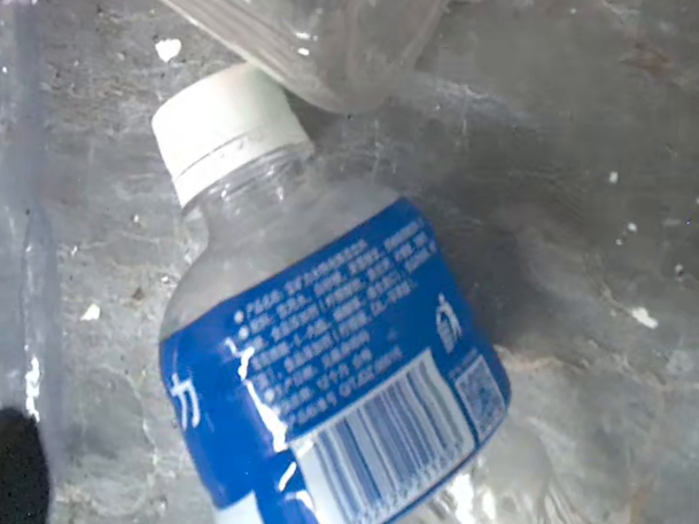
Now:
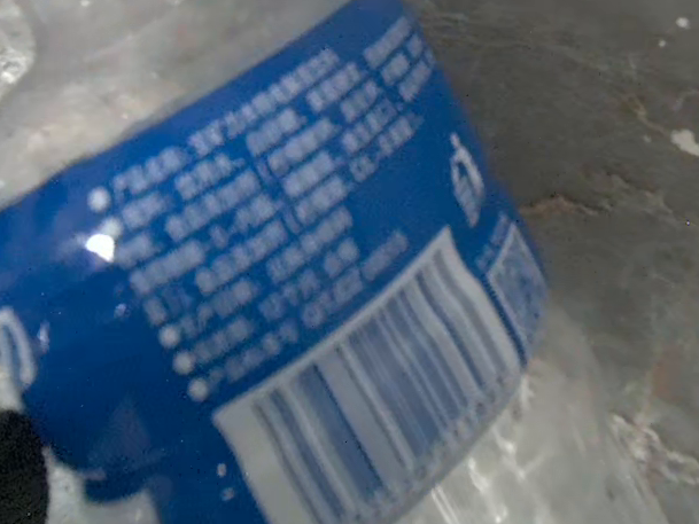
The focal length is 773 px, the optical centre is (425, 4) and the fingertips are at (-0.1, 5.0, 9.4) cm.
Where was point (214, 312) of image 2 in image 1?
[292, 383]
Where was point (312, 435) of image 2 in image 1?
[341, 459]
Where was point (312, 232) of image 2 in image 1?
[347, 341]
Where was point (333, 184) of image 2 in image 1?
[360, 315]
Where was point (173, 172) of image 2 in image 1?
[276, 303]
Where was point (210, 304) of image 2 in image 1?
[291, 378]
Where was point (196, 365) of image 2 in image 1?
[282, 413]
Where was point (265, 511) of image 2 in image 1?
[315, 507]
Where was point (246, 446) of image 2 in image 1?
[306, 463]
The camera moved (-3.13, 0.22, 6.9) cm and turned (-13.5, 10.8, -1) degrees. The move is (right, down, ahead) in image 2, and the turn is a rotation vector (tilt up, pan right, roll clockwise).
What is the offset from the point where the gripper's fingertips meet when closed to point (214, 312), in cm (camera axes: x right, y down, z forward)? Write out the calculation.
Same point in image 1: (292, 383)
Lens distortion: small, but non-square pixels can throw off triangulation
Depth ≈ 7.4 cm
Right of the camera ≈ -2.0 cm
Down from the camera ≈ 2.8 cm
Offset = (right, down, depth) - fingertips = (-2.0, 2.8, 7.4) - (-0.1, 5.0, 9.4) = (-1.9, -2.2, -2.0) cm
Between the fingers? no
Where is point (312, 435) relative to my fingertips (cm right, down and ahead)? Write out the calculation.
Same point in image 1: (341, 459)
Lens distortion: small, but non-square pixels can throw off triangulation
Depth ≈ 7.6 cm
Right of the camera ≈ -1.1 cm
Down from the camera ≈ 4.0 cm
Offset = (right, down, depth) - fingertips = (-1.1, 4.0, 7.6) - (-0.1, 5.0, 9.4) = (-1.0, -1.0, -1.8) cm
Between the fingers? maybe
